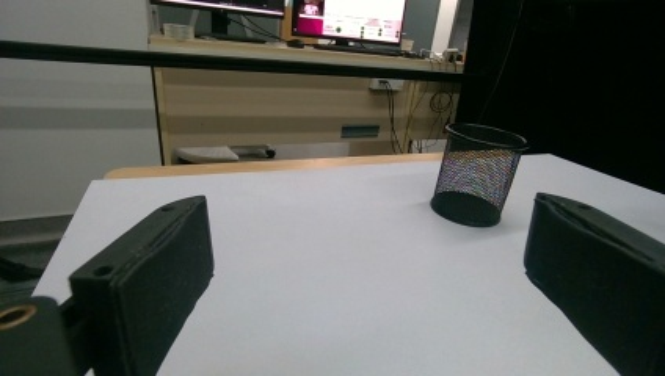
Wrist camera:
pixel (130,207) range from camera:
34.9 centimeters
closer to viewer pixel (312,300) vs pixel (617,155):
pixel (312,300)
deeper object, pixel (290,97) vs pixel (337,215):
pixel (290,97)
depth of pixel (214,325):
22.1 centimeters
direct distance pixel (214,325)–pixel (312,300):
7.0 centimeters
